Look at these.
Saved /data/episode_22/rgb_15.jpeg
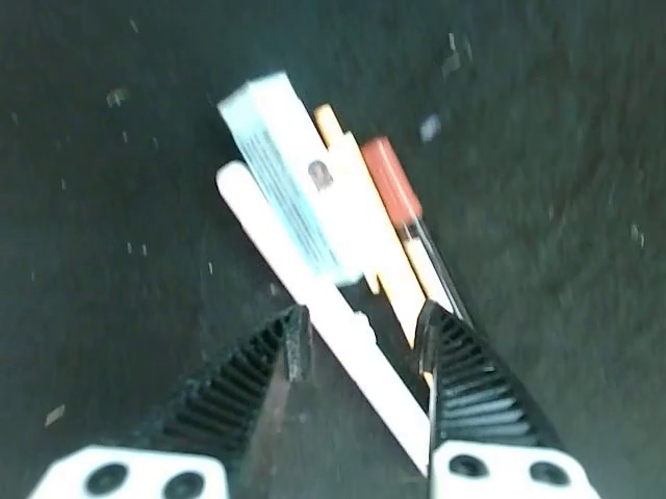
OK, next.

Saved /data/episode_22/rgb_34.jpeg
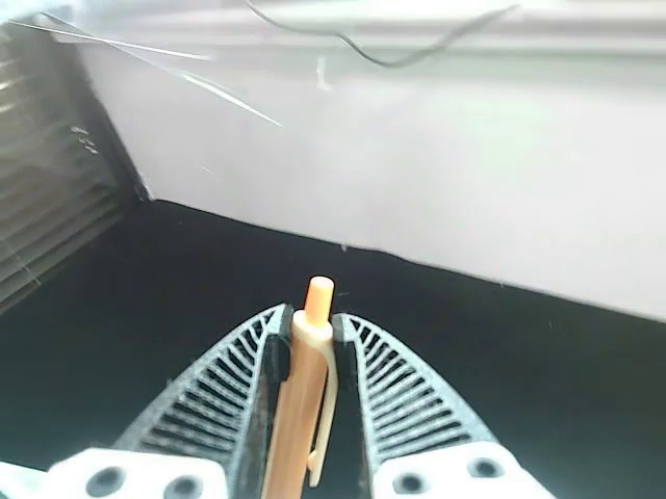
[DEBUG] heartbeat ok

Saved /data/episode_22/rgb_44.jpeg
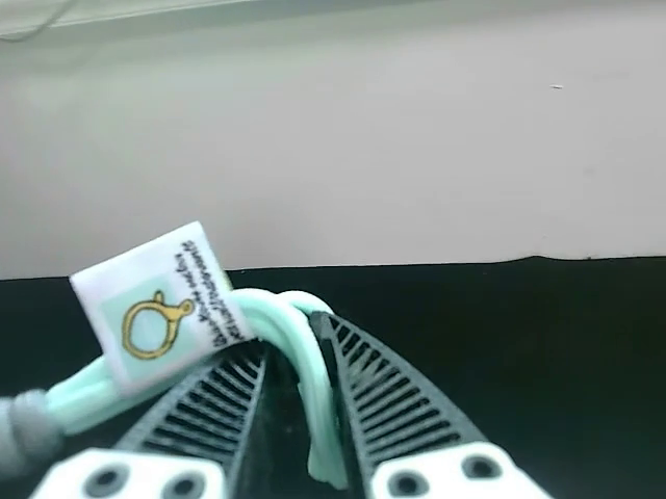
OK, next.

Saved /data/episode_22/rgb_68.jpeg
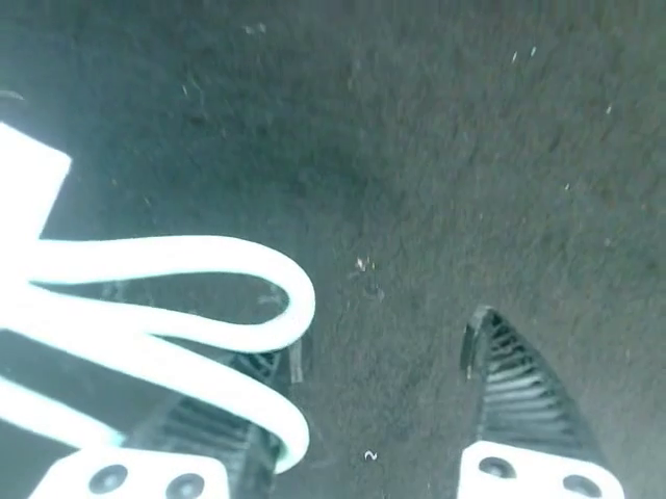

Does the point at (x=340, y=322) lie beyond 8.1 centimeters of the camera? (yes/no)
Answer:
Yes
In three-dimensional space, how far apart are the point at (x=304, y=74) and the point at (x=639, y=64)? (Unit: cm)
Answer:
12.4 centimeters
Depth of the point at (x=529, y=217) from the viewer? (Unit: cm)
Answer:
18.2 centimeters
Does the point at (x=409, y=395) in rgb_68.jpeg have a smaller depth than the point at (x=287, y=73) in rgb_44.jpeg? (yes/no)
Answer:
Yes
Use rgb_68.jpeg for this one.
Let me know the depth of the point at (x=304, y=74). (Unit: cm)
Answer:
18.1 centimeters
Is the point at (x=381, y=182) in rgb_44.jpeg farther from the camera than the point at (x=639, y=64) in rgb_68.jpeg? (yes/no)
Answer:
Yes
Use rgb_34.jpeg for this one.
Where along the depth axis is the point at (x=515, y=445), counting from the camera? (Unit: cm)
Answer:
36.6 centimeters
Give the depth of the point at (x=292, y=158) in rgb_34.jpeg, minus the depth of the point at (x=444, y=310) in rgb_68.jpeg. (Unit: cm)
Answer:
35.7 centimeters
